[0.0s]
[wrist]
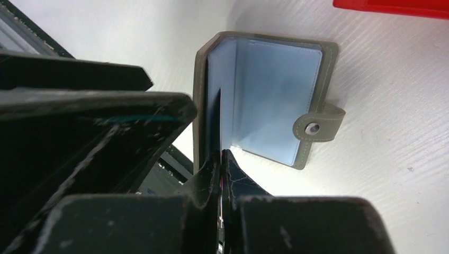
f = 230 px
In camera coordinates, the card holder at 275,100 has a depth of 18.2 centimeters.
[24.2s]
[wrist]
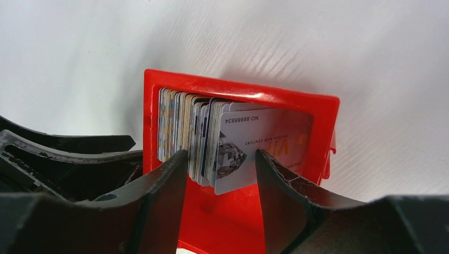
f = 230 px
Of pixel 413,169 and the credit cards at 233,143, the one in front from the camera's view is the credit cards at 233,143.
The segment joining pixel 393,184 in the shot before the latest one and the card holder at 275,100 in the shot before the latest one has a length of 10.9 centimeters.
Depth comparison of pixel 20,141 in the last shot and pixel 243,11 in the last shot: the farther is pixel 243,11 in the last shot.
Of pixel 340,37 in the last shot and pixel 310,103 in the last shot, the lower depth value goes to pixel 310,103 in the last shot.
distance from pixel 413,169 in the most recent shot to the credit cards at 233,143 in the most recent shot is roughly 13.8 centimeters
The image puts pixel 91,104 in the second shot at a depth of 29.5 centimeters.
